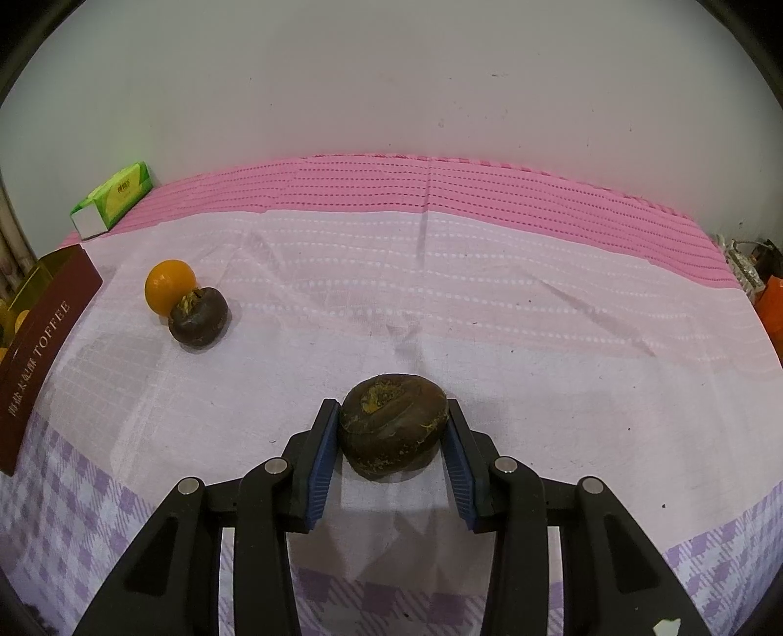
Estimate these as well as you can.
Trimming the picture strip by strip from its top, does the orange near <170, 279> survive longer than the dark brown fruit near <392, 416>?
no
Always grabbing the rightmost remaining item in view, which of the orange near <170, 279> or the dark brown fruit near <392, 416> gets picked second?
the orange
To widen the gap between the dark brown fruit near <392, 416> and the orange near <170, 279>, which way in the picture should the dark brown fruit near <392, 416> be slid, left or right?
right
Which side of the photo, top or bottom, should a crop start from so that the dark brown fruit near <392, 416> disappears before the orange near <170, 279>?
bottom
